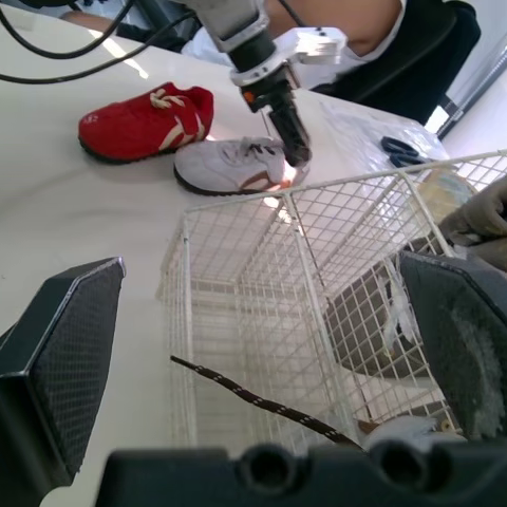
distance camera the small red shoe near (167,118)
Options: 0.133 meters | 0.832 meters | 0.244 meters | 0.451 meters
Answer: 0.451 meters
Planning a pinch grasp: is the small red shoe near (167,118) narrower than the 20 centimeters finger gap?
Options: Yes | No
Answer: Yes
